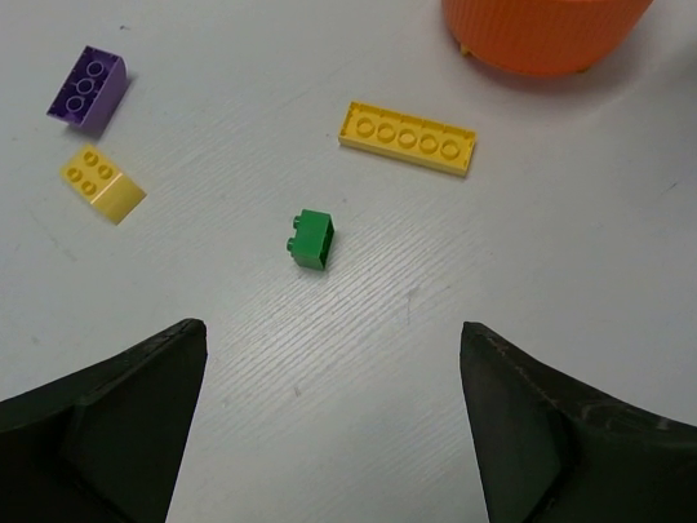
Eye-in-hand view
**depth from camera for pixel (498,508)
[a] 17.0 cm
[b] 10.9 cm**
b

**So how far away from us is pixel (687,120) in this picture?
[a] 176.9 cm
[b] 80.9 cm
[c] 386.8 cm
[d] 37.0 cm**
d

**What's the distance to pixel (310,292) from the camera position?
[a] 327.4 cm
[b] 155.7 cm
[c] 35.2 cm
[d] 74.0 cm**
c

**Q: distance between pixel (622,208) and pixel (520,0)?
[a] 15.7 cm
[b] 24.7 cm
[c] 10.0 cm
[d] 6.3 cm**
a

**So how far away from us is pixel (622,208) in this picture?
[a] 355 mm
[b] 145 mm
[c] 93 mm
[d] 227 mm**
a

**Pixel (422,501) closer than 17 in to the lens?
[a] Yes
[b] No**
a

